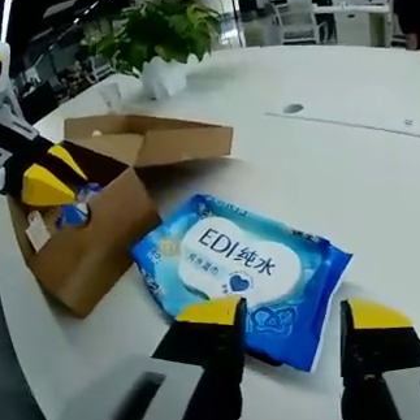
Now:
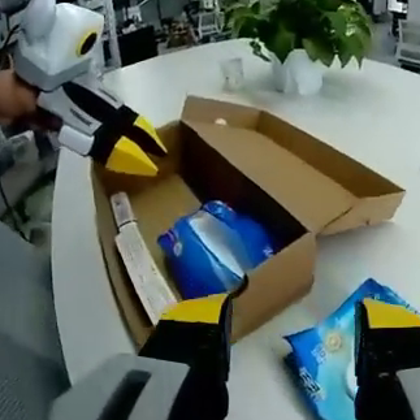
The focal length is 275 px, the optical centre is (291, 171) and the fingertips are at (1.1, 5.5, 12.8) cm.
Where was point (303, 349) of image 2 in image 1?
[140, 254]
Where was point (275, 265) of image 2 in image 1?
[105, 196]
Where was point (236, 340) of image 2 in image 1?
[112, 277]
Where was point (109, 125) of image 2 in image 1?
[21, 155]
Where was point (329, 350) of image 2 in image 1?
[165, 253]
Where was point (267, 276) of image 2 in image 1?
[101, 207]
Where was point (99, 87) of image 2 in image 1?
[13, 121]
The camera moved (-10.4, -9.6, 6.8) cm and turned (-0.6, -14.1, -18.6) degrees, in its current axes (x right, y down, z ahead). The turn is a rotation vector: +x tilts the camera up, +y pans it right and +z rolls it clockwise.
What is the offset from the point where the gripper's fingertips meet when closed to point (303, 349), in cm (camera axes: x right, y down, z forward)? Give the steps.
Same point in image 1: (140, 254)
Lens distortion: too large to triangulate
Estimated depth ≈ 17.2 cm
Right of the camera ≈ 0.9 cm
Down from the camera ≈ 13.1 cm
Offset = (right, down, depth) − fingertips = (0.9, 13.1, 17.2) − (1.1, 5.5, 12.8) = (-0.2, 7.6, 4.4) cm
Between the fingers? no
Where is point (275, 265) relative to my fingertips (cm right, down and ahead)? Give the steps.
Same point in image 1: (105, 196)
Lens distortion: too large to triangulate
Estimated depth ≈ 19.0 cm
Right of the camera ≈ -1.2 cm
Down from the camera ≈ 6.8 cm
Offset = (right, down, depth) − fingertips = (-1.2, 6.8, 19.0) − (1.1, 5.5, 12.8) = (-2.3, 1.3, 6.2) cm
Between the fingers? no
